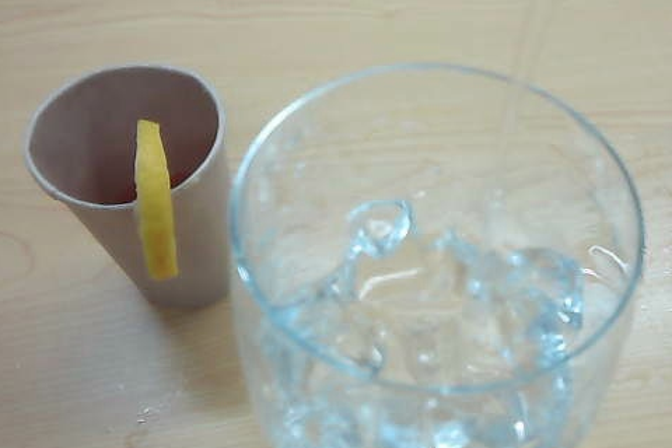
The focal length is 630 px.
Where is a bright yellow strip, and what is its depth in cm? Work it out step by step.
Position in the image: (151, 167)
Opposite edges: (146, 120), (161, 279)
Size in pixels = sqrt((161 - 146)**2 + (279 - 120)**2) = 160 px
Real size ~ 5.4 cm
Depth = focal length * real size / size in pixels = 630 * 5.4 / 160 = 21.3 cm
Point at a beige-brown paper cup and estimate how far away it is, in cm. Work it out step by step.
Position in the image: (83, 132)
Opposite edges: (127, 66), (127, 273)
Size in pixels = 273 - 66 = 207 px
Real size ~ 8.7 cm
Depth = focal length * real size / size in pixels = 630 * 8.7 / 207 = 26.5 cm
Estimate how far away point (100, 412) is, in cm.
28.2
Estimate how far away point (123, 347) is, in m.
0.299
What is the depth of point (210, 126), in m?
0.272
